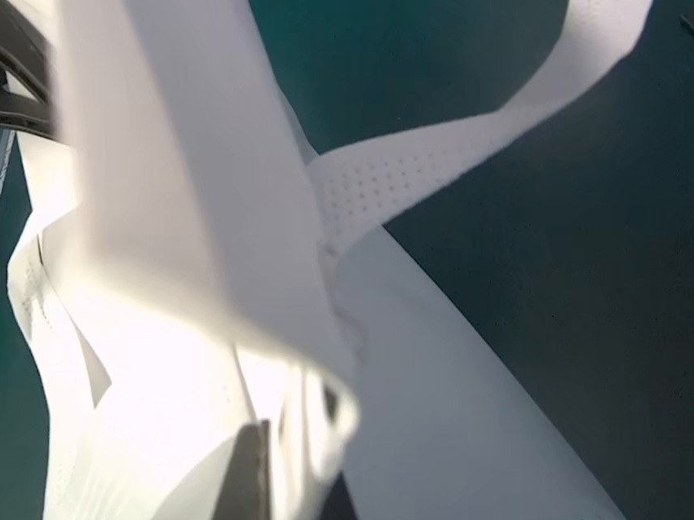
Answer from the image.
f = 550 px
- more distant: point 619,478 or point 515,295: Point 515,295.
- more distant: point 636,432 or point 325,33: Point 325,33.
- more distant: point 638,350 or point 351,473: Point 638,350.
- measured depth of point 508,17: 432 millimetres.
